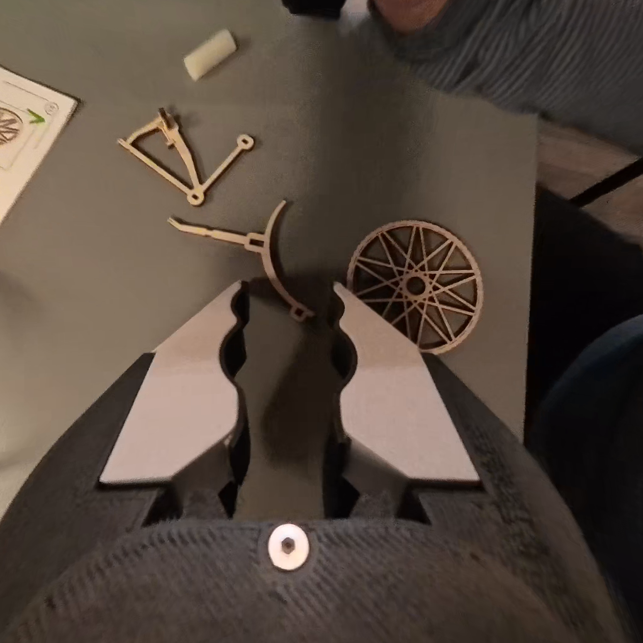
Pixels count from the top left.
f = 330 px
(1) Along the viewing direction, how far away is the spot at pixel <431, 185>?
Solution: roughly 177 millimetres
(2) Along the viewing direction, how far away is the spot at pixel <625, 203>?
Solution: roughly 1057 millimetres
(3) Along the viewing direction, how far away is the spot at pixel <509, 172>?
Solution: roughly 185 millimetres
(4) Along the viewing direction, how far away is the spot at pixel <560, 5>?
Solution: roughly 144 millimetres
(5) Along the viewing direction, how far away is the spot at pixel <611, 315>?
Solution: roughly 298 millimetres
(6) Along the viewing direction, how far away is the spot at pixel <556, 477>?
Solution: roughly 236 millimetres
